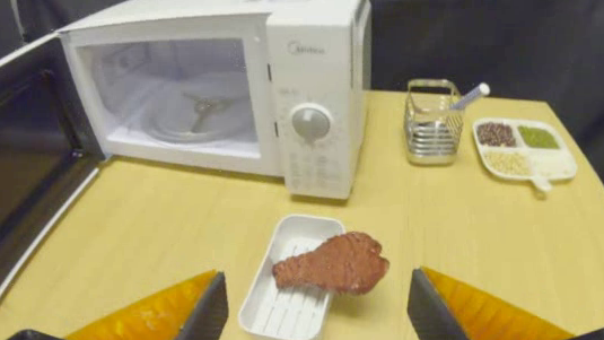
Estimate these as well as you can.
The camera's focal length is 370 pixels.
From this vantage point, how far off is the spot at (x=359, y=275) in millimetres?
Answer: 261 mm.
Tell me how far it is between the divided dish at (x=524, y=149) and the white tray at (x=286, y=302). Use millimetres.
Answer: 433 mm.
How far off is the spot at (x=526, y=109) from whoever took this picture in millimetres?
Answer: 621 mm.
the depth at the white tray at (x=286, y=302) in millimetres?
Answer: 326 mm.
Depth ordering question: the divided dish at (x=524, y=149) in front of the spot at (x=381, y=85) relative to the camera? Yes or no?
Answer: Yes.
For this image, determine the depth of the food at (x=334, y=263). Use millimetres.
Answer: 289 mm.
Would you say the spot at (x=57, y=293) sits under 200 mm away from the camera? Yes or no?
Answer: No.
Give the depth of the spot at (x=362, y=315) relative to the camera. Use millimetres.
Answer: 317 mm.
